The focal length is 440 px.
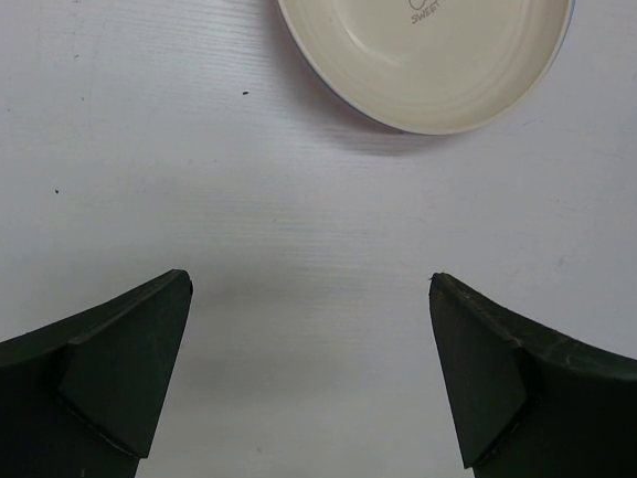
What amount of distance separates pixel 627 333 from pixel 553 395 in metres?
0.39

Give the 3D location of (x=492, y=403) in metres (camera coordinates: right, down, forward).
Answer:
(0.037, 0.035, 0.092)

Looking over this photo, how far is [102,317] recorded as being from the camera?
4.01 inches

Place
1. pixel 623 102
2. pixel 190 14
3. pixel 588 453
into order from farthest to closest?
pixel 623 102, pixel 190 14, pixel 588 453

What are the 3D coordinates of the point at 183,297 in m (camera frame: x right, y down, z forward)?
(-0.046, 0.020, 0.149)

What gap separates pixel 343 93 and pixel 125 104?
0.454ft

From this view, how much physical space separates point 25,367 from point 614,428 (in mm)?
88

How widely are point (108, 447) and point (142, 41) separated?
24.5 cm

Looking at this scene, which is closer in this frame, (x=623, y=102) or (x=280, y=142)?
(x=280, y=142)

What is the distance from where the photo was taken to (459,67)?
0.29 m

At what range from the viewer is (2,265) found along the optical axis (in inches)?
11.00

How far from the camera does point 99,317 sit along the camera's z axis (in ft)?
0.33

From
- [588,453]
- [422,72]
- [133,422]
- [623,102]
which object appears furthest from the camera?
[623,102]

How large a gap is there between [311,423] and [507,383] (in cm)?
28.2

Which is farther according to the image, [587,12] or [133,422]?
[587,12]

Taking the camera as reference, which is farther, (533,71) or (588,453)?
(533,71)

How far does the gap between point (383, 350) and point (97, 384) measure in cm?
26.7

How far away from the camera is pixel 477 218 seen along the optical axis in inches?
12.83

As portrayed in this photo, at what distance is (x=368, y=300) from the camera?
0.33 m

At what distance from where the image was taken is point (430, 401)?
0.35 meters

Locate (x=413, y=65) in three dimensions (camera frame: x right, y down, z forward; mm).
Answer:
(65, -118, 292)

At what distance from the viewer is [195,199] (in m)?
0.29

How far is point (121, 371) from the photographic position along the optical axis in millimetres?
104
